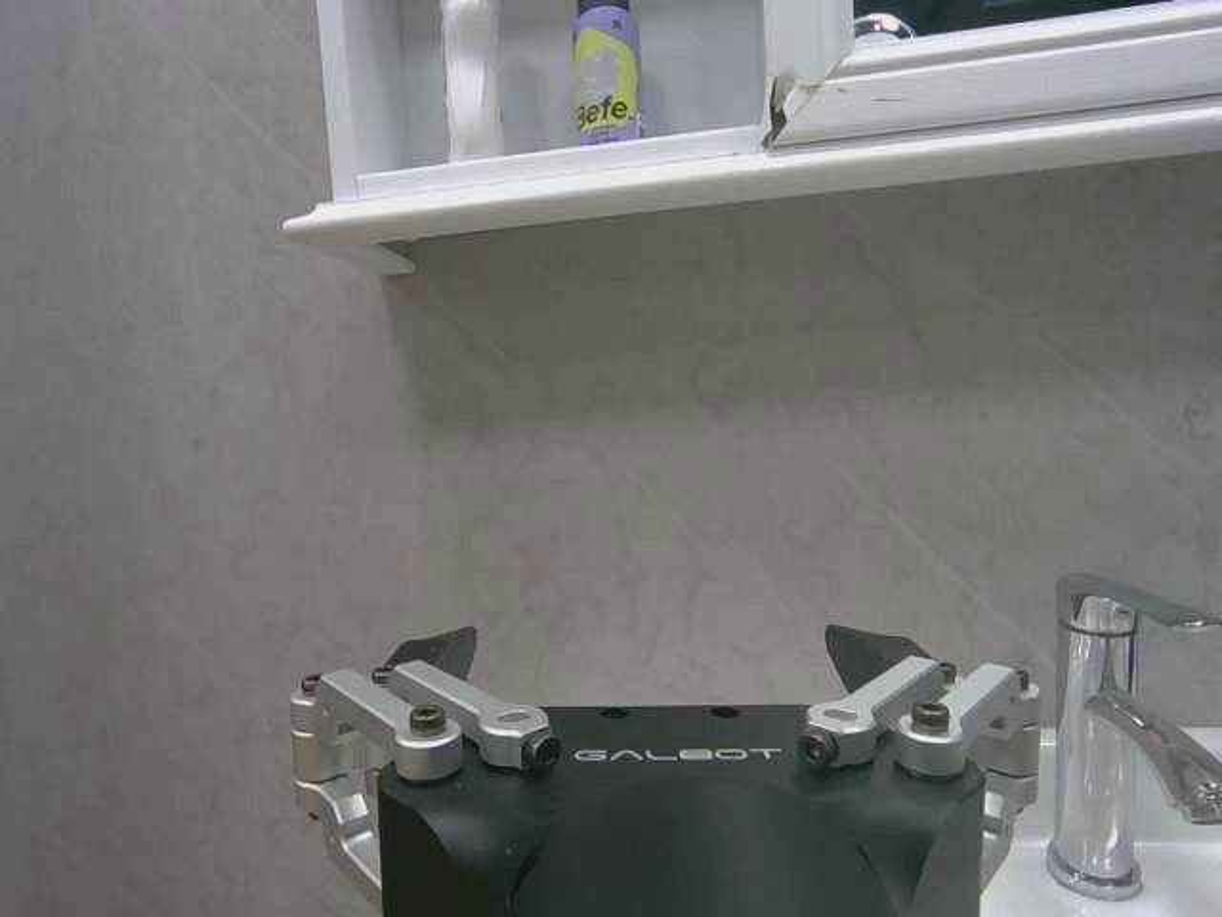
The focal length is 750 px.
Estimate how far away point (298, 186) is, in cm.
59.5
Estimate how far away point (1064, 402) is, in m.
0.519
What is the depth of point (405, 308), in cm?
58.7
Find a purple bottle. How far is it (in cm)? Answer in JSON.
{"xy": [608, 33], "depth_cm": 47.5}
